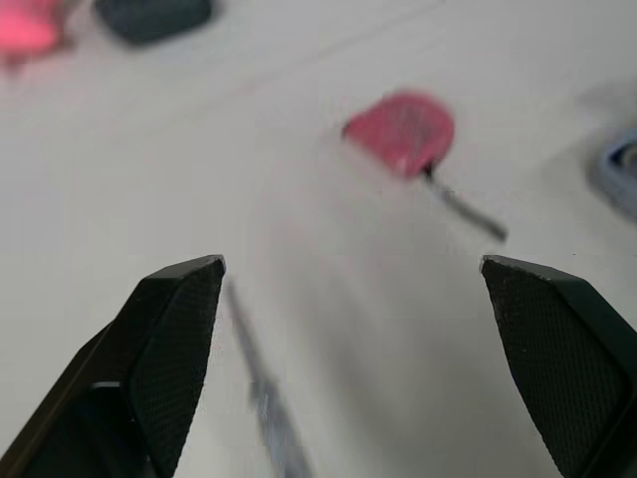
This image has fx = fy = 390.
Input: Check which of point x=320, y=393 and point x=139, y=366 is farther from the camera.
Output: Of point x=320, y=393 and point x=139, y=366, the one sitting further away is point x=320, y=393.
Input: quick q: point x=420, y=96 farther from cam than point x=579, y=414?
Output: Yes.
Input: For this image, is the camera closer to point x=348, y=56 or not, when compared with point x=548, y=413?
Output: No.
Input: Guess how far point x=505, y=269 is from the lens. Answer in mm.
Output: Looking through the camera, point x=505, y=269 is about 93 millimeters away.
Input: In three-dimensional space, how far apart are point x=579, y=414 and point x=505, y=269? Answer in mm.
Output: The direct distance between point x=579, y=414 and point x=505, y=269 works out to 36 millimeters.
